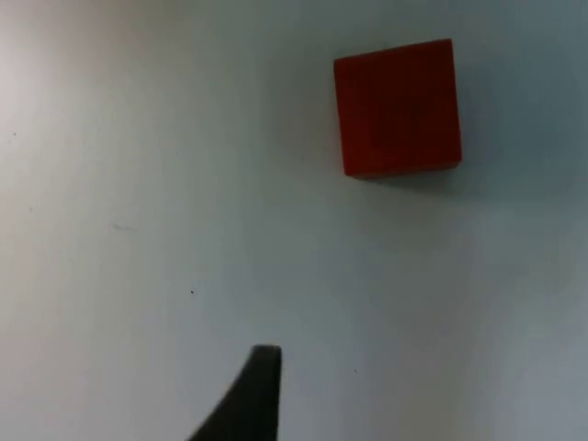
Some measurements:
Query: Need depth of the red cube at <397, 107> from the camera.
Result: 23.3 cm.
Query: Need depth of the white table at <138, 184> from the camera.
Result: 31.7 cm.
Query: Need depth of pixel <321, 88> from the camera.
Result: 29.1 cm.
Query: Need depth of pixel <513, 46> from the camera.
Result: 26.8 cm.
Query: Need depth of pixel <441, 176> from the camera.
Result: 27.8 cm.
